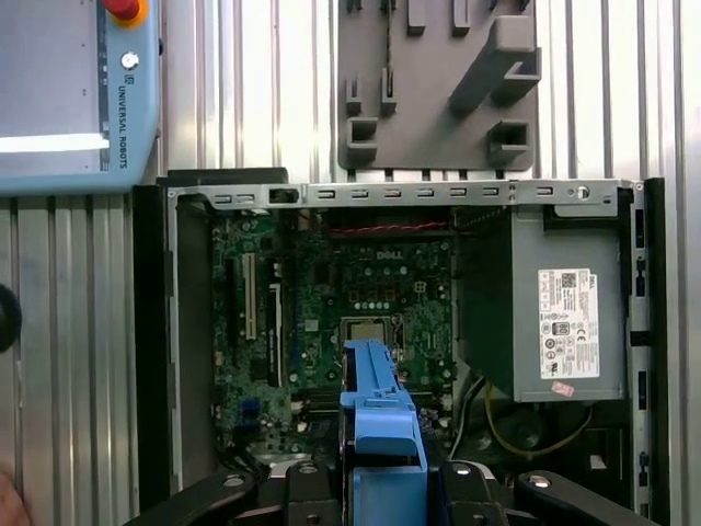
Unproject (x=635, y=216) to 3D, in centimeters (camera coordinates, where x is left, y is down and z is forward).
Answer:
(-19.8, -3.6, 29.7)

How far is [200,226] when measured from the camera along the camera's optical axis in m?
0.387

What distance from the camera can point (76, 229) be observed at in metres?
0.453

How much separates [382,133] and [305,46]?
12.4 cm

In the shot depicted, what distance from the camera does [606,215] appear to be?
0.295 meters

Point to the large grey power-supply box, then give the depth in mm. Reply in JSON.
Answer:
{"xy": [538, 318], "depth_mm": 306}

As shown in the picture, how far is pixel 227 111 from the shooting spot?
45.4 centimetres

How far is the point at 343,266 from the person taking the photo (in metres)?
0.443

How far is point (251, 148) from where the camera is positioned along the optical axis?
454 mm

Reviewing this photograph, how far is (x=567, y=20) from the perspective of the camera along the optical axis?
1.527 ft

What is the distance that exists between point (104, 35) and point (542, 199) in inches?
16.90

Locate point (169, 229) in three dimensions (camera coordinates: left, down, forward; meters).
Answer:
(0.120, -0.026, 0.290)

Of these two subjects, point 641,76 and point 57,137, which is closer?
point 57,137

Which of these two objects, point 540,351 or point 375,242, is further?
point 375,242

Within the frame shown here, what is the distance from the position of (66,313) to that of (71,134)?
0.606ft

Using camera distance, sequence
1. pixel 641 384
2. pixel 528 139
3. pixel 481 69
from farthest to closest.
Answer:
pixel 528 139
pixel 481 69
pixel 641 384

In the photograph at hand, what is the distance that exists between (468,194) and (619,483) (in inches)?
9.28

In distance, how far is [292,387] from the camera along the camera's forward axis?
0.441 m
